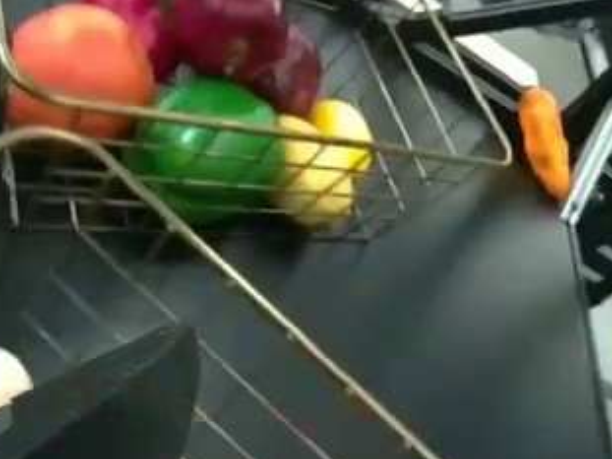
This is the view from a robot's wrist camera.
Relative to the camera, pixel (58, 424) sits at a depth of 72 mm.
The distance separating pixel (315, 166) and pixel (333, 190) is roughly 26 mm.
The image puts pixel (333, 190) at a depth of 406 mm.
Pixel (315, 166) is at a depth of 387 mm.
Along the camera's viewing axis, pixel (239, 205) is 387 mm out.
The scene depth at pixel (327, 30) is 613 mm.
Measured from the camera, pixel (506, 294) is 514 mm away.
